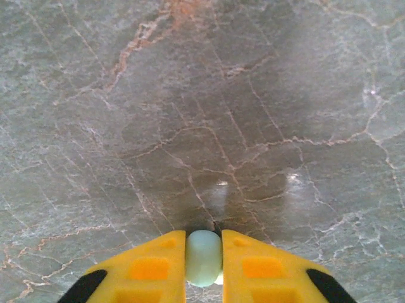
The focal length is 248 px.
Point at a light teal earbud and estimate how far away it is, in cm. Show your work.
Location: (204, 255)
Endpoints: (204, 229), (204, 287)
Size in the image = 287 - 229 = 58 px
Physical size ≈ 2.1 cm
Distance from the camera = focal length × physical size / size in the image = 248 × 2.1 / 58 = 9.0 cm
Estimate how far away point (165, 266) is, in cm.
6.8
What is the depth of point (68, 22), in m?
0.065
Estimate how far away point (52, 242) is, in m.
0.107
